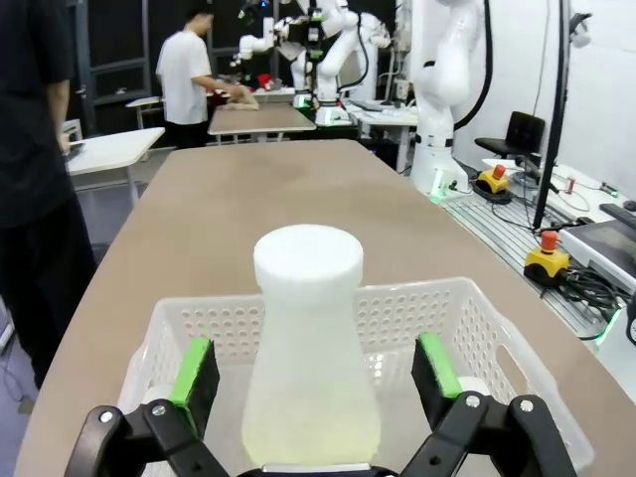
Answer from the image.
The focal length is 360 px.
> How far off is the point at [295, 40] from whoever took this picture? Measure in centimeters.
80.2 centimeters
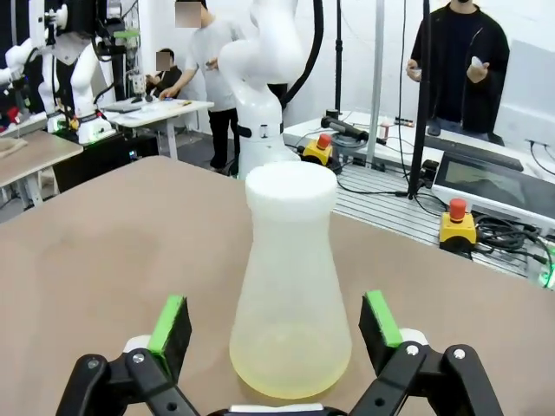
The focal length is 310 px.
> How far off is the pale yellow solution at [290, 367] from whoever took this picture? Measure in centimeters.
19.8 centimeters
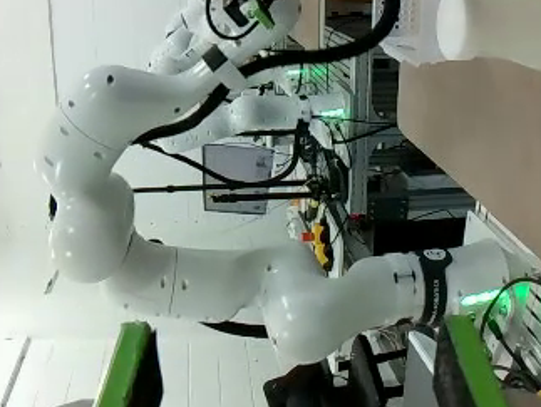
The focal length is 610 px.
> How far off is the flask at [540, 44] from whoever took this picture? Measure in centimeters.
38.3 centimeters
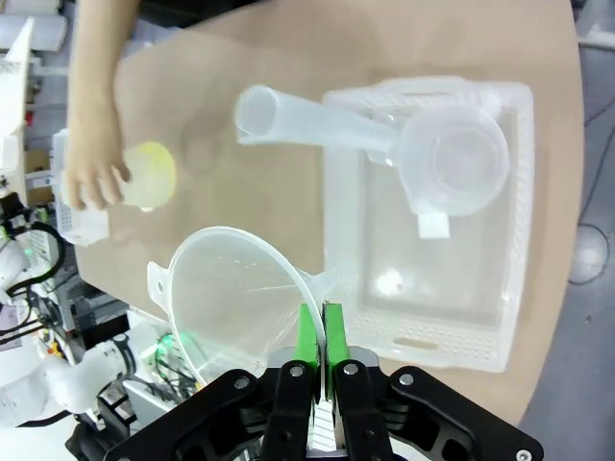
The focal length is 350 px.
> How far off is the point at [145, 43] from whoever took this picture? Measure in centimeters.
189.4 centimeters
